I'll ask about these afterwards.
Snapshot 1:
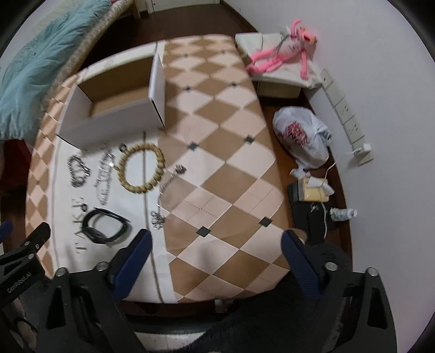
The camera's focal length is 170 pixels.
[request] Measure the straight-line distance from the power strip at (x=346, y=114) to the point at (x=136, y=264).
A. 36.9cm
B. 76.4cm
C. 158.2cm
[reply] B
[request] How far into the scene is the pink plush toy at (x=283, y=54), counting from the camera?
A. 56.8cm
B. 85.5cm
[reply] A
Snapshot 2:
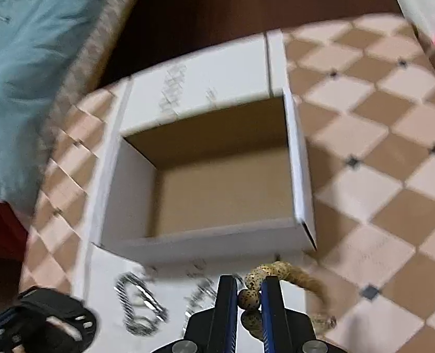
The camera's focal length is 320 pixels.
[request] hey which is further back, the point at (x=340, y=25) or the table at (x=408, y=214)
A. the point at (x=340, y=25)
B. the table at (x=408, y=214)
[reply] A
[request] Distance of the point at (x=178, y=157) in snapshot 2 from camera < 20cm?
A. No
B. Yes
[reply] A
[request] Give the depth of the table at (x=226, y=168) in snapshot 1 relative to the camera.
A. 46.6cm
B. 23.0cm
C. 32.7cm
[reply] B
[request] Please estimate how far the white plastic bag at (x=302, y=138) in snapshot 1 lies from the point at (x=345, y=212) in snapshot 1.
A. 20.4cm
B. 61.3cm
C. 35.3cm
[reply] C
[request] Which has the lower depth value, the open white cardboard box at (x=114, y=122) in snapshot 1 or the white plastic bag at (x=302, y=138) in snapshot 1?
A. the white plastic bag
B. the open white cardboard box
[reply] B
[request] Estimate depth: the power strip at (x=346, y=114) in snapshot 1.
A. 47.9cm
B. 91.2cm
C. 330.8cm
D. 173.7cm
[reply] A
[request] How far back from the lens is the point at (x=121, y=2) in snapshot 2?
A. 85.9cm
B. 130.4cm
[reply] A
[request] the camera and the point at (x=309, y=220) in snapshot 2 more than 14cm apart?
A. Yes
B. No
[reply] A
